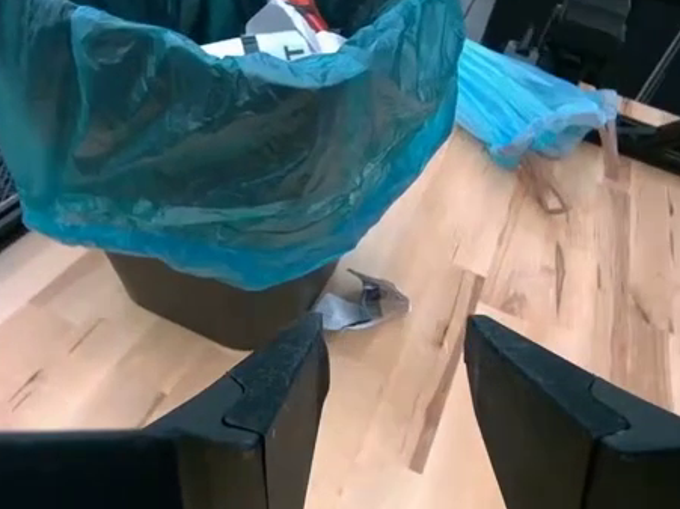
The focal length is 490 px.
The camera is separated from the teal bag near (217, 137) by 19 centimeters.
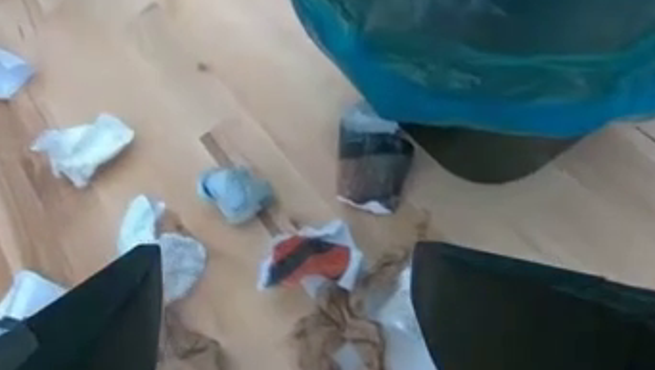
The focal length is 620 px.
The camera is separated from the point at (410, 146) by 43 centimeters.
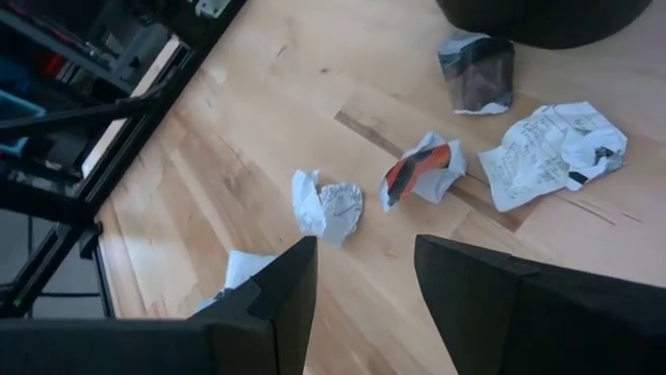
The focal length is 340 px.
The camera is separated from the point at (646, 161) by 19 centimeters.
